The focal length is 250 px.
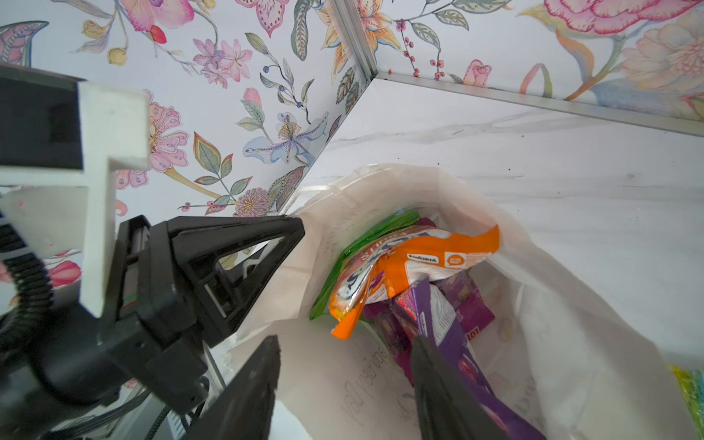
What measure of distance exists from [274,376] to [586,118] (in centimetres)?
53.1

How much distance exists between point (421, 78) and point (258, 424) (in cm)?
63.7

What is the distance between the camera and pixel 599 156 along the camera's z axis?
0.355m

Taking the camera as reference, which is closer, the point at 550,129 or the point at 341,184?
the point at 341,184

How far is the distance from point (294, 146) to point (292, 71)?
15.2 cm

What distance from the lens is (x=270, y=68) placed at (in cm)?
49.4

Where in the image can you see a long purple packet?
(466, 377)

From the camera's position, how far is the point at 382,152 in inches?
20.75

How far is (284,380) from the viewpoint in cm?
18.3

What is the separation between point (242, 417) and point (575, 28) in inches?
20.93

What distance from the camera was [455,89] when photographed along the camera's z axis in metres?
0.517

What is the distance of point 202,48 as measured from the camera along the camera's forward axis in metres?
0.407

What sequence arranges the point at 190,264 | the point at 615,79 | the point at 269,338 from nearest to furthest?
the point at 269,338, the point at 190,264, the point at 615,79

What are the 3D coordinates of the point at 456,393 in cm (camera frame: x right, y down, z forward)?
(3.0, 4.5, 6.5)

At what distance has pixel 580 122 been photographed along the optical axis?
1.255 ft

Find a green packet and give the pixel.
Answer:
[362,244]

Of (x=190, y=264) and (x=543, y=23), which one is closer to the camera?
(x=190, y=264)

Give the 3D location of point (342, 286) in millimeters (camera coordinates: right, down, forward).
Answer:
(-1, 55, 193)

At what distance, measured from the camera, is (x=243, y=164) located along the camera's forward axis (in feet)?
1.762
